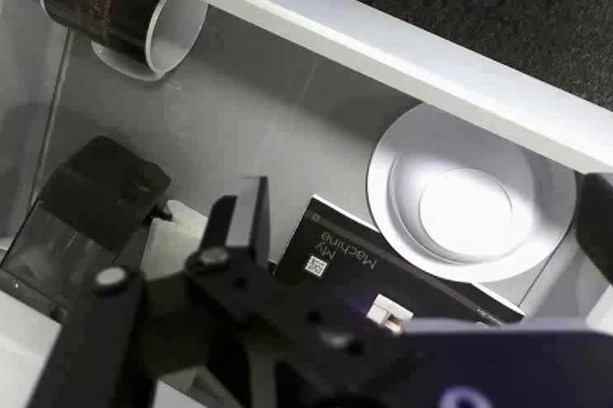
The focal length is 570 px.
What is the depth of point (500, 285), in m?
0.494
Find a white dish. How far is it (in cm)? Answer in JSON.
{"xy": [469, 195], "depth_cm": 44.9}
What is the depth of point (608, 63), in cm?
106.8
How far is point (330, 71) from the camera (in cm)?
48.4
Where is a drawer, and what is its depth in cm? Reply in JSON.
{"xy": [304, 70], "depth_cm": 48.9}
